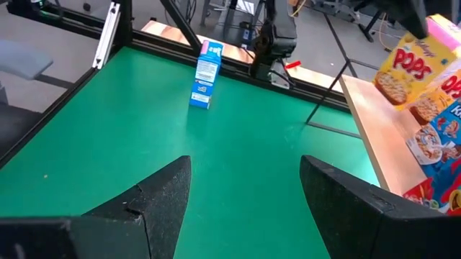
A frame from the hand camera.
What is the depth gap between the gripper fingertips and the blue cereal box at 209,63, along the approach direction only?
Close to 35.1 centimeters.
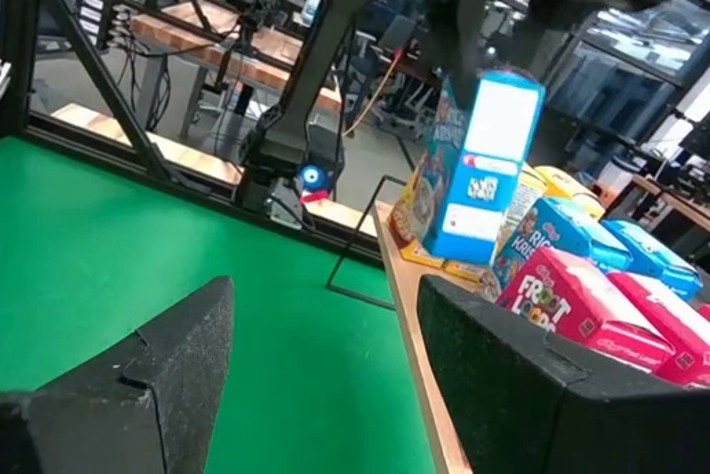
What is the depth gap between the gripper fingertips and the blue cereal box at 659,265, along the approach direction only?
Close to 20.4 centimeters.
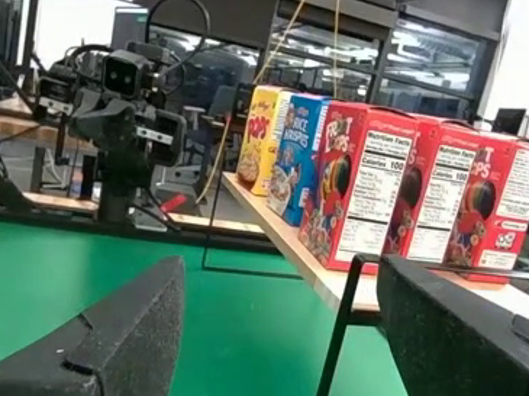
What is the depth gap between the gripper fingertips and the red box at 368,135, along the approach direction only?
Close to 22.9 centimeters.
